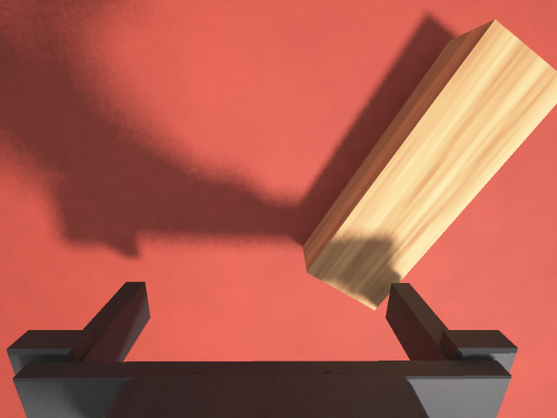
The image puts the block at (432, 161) at a depth of 11 cm.
Pixel (16, 211) appears at a camera distance of 14 cm.
From the viewpoint of this photo, pixel (441, 293) is 16 cm away.
